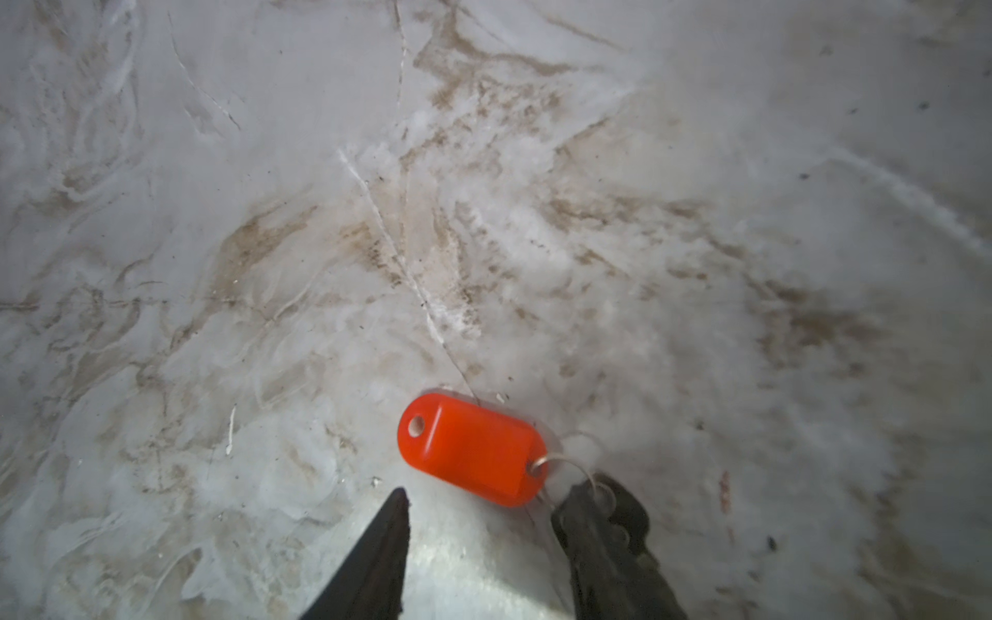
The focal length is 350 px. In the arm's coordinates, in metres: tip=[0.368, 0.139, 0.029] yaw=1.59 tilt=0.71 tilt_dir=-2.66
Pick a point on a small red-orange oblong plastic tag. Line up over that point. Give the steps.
Small red-orange oblong plastic tag: at (473, 446)
Spot straight below the gripper: (491, 497)
Offset right in the image ≈ -0.006 m
Offset up in the image ≈ 0.012 m
Image right, in the arm's axes = (cos(yaw), sin(yaw)) = (cos(1.59), sin(1.59)) = (-0.019, 1.000)
Image up, in the arm's axes = (-sin(yaw), cos(yaw)) = (-1.000, -0.019)
Move = offset right × image right + offset up × image up = -0.006 × (-0.019, 1.000) + 0.012 × (-1.000, -0.019) = (-0.012, -0.006) m
Goal = tip + move = (0.368, 0.139) + (-0.012, -0.006) = (0.356, 0.133) m
Length of the move = √((-0.012)² + (-0.006)²) = 0.013 m
Lined up before moving (within 0.02 m)? 0.013 < 0.02, so yes
